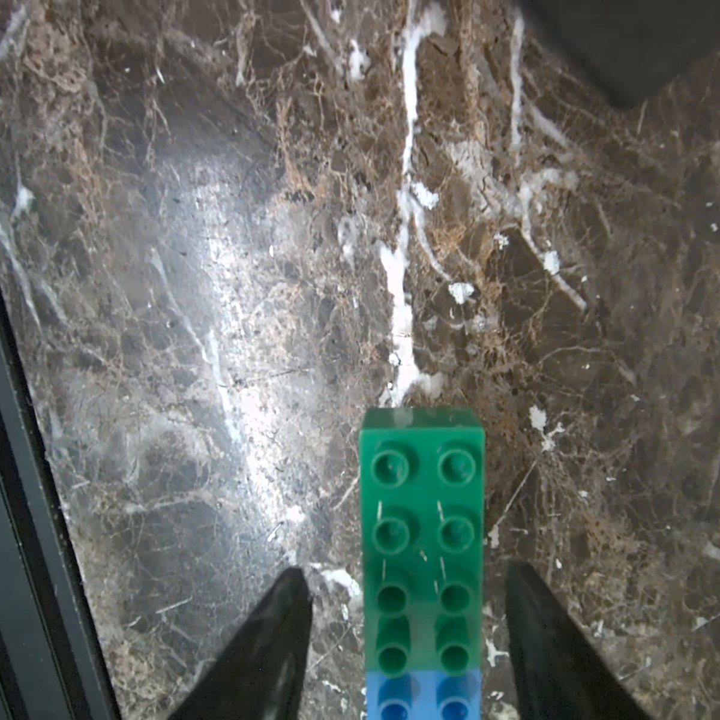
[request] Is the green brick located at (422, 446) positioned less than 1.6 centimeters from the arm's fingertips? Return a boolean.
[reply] False
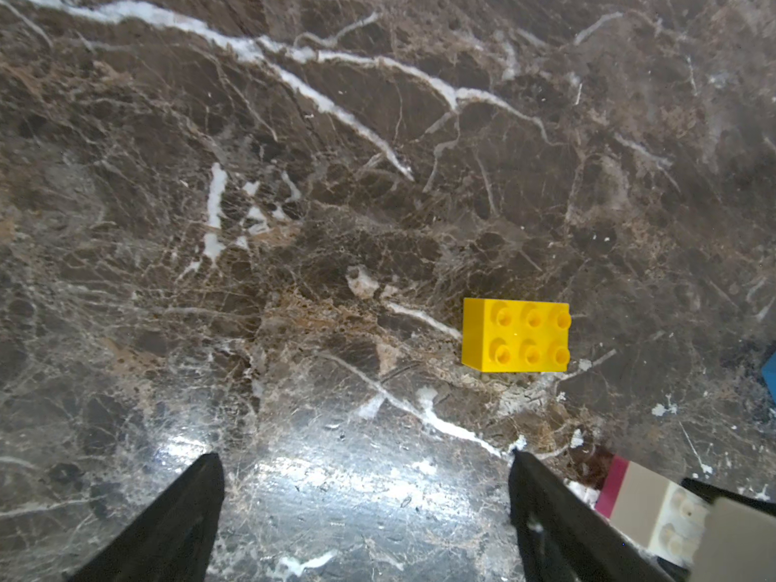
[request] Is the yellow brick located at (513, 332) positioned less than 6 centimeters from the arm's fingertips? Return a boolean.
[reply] False
